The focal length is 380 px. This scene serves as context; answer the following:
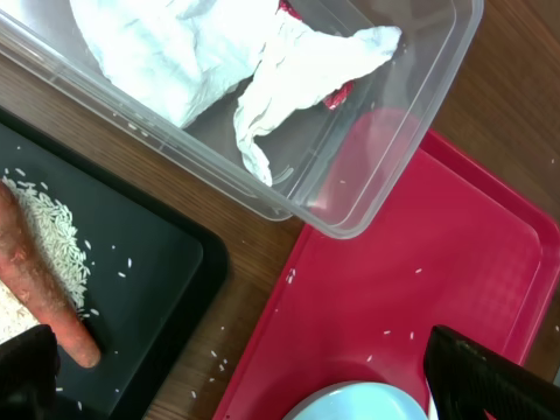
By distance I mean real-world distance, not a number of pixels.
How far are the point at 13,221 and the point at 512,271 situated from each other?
462 mm

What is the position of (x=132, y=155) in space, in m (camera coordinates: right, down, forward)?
(-0.108, -0.039, 0.267)

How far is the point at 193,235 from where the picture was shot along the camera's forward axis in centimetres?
28.8

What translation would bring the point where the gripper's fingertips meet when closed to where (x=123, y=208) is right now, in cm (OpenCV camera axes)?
(-10.4, -3.5, 17.1)

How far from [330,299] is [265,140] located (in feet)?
0.490

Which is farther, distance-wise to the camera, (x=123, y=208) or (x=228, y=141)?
(x=228, y=141)

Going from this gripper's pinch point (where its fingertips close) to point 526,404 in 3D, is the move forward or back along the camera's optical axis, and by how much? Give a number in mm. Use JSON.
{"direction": "back", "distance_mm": 28}

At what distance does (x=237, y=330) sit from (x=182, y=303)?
0.053 metres

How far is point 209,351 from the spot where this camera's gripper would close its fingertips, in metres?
0.227

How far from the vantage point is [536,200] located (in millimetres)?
435

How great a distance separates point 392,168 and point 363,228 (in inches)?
1.62

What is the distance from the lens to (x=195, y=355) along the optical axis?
0.297 metres

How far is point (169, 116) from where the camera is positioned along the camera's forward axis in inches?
9.64

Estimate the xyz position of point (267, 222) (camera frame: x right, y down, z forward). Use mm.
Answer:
(-11, 10, 314)

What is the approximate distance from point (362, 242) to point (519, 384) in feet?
0.918

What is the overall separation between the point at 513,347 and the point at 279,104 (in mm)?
366

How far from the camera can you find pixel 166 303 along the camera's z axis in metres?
0.284

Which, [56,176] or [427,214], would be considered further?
[427,214]

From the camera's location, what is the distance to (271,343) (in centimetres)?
31.9

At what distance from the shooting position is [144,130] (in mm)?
264

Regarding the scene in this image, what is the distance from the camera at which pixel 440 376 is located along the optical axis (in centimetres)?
9.2

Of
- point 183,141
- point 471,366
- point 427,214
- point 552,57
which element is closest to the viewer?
point 471,366

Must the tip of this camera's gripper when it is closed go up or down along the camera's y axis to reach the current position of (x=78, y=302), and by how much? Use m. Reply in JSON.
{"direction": "down", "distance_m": 0.032}

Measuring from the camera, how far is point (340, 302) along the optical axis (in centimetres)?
34.2

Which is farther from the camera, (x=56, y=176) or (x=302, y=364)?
(x=302, y=364)

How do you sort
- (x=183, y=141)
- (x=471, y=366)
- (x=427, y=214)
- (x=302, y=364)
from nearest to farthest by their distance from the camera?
(x=471, y=366) → (x=183, y=141) → (x=302, y=364) → (x=427, y=214)

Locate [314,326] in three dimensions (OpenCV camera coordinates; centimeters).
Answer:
(2.9, 10.1, 33.4)
